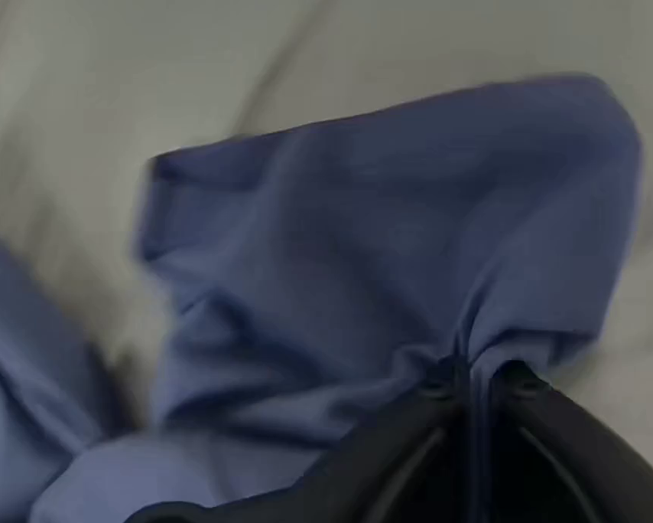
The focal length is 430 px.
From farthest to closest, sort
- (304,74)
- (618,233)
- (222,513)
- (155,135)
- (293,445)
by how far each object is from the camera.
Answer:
(155,135) → (304,74) → (293,445) → (618,233) → (222,513)

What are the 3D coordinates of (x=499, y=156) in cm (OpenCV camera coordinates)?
(4.8, -2.9, 11.2)

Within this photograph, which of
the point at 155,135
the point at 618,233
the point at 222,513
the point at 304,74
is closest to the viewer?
the point at 222,513

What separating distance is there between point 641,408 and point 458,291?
6.2cm

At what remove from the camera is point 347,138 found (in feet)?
0.426

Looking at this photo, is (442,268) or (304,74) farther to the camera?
(304,74)

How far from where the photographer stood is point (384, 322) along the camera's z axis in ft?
0.394

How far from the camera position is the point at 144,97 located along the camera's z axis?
174mm

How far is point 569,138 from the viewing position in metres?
0.105

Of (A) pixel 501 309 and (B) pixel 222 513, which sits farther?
(A) pixel 501 309

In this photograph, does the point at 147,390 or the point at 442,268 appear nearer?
the point at 442,268

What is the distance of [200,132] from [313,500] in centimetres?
13.2

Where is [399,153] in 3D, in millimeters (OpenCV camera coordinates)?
(21, -31, 123)

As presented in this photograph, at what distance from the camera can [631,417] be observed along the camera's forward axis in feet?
0.308

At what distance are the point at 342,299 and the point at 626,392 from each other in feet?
0.274

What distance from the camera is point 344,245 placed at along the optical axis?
0.126 metres

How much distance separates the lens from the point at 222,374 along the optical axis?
131 millimetres

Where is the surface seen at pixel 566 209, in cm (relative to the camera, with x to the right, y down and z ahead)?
(6.4, -1.3, 10.3)

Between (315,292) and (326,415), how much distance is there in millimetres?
34

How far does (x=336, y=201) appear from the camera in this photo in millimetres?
128

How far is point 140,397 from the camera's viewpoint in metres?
0.150

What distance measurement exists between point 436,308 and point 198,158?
0.094 meters

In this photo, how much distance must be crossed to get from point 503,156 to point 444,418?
73mm
